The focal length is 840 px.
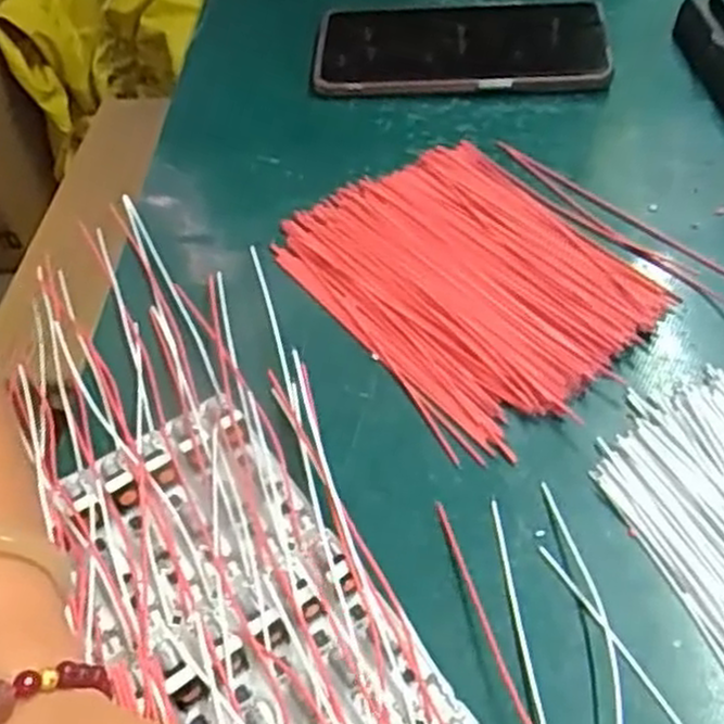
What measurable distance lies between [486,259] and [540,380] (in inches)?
2.70

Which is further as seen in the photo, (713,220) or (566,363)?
(713,220)

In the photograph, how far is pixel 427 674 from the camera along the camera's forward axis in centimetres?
26.5

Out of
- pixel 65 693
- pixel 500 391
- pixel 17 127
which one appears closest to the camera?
pixel 65 693

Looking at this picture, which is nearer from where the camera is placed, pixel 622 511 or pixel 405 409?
pixel 622 511

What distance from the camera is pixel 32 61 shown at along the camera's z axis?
4.316ft

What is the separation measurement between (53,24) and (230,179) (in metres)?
1.182

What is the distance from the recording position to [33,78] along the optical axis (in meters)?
1.322

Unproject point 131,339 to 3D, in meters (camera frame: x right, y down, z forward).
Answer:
(-0.098, -0.010, 0.360)

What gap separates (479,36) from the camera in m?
0.661

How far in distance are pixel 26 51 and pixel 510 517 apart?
1266 millimetres

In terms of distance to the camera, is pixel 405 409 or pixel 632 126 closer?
pixel 405 409

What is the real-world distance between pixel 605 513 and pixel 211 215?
244 millimetres

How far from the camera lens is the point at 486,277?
366 millimetres

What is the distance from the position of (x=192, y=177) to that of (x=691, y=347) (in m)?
0.261

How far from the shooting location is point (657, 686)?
260 mm

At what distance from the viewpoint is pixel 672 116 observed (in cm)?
43.7

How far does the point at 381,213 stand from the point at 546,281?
0.279ft

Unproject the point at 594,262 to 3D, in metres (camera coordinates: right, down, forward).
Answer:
(0.103, -0.044, 0.366)

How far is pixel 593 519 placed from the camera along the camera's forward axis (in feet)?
0.976

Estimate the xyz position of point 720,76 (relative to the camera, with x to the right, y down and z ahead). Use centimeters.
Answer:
(19.0, -15.1, 43.8)

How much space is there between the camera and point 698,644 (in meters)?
0.267

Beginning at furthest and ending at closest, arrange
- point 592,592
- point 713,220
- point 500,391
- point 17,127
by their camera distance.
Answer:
1. point 17,127
2. point 713,220
3. point 500,391
4. point 592,592
